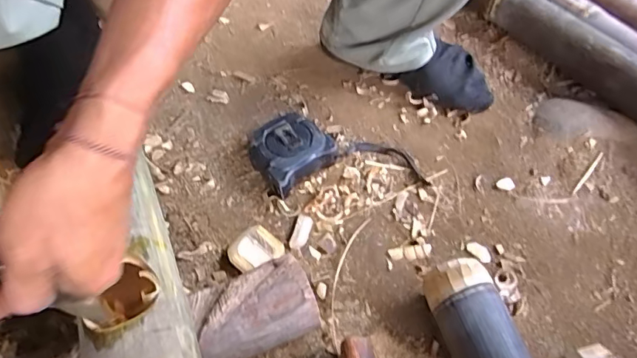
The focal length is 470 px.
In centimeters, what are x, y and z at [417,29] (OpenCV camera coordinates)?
(11.1, -16.8, 52.6)

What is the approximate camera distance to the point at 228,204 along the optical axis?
51.3 centimetres

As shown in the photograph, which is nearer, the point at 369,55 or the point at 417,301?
the point at 417,301

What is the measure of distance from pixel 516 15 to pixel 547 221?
296 mm

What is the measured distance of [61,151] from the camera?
0.768 feet

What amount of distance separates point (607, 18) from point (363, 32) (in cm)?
33.1

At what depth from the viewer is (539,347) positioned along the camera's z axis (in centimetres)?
42.8

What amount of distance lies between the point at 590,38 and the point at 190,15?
20.23 inches

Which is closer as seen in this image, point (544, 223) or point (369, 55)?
point (544, 223)

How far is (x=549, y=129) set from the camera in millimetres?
557

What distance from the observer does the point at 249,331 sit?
0.395 meters

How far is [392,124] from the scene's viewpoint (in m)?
0.584

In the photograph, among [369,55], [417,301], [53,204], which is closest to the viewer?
[53,204]

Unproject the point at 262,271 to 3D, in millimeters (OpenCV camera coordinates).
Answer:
(-52, 85, 433)

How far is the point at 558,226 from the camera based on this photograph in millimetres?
502

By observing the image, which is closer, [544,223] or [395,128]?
[544,223]

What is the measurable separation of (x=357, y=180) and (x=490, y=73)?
0.849ft

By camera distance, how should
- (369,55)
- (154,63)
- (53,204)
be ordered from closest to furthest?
(53,204) < (154,63) < (369,55)

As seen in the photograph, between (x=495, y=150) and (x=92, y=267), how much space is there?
460 millimetres

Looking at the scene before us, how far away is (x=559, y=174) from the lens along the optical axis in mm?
532

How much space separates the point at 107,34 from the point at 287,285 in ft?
0.805

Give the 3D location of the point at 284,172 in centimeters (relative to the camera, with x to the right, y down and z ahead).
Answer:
(-3.6, -0.7, 49.2)

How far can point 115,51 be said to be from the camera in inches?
9.92
